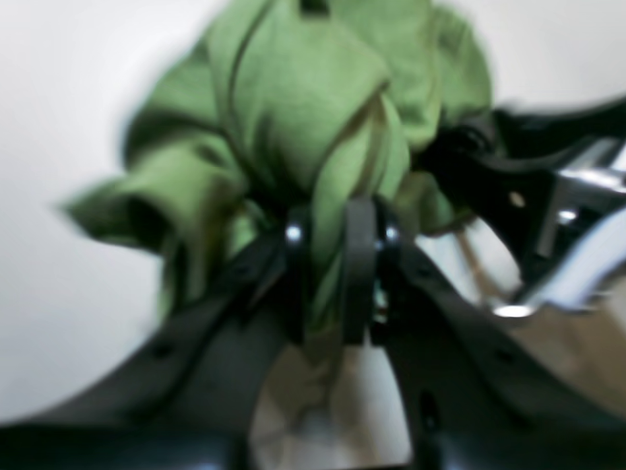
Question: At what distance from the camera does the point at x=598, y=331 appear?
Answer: Around 0.210 m.

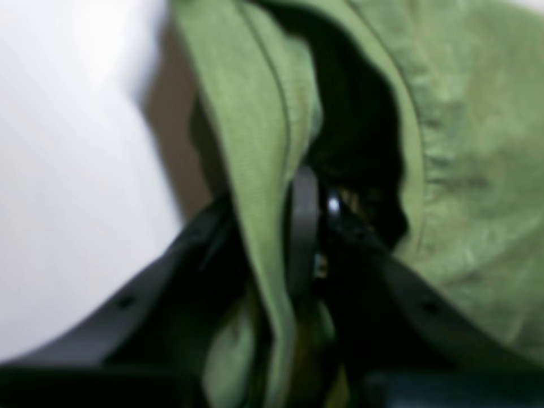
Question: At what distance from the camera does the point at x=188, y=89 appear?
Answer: Around 0.110 m.

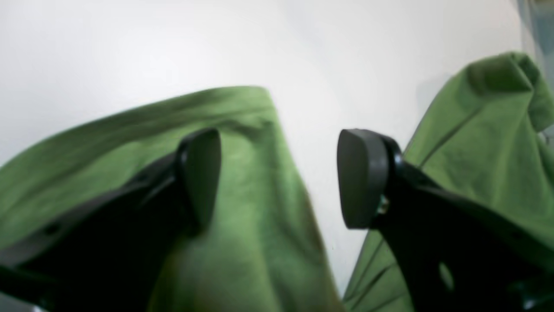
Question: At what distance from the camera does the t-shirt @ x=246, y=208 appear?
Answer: Around 0.141 m.

